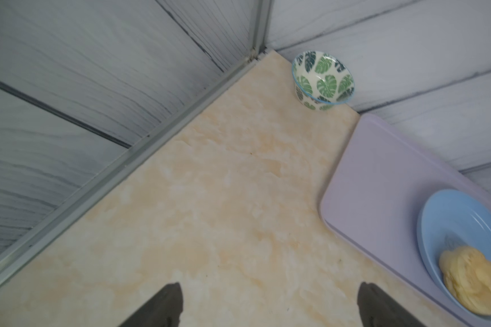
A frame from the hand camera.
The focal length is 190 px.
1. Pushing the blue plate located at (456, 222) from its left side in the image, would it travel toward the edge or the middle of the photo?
the edge
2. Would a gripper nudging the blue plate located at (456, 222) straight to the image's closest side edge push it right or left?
right
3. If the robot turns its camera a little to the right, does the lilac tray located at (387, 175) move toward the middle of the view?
yes
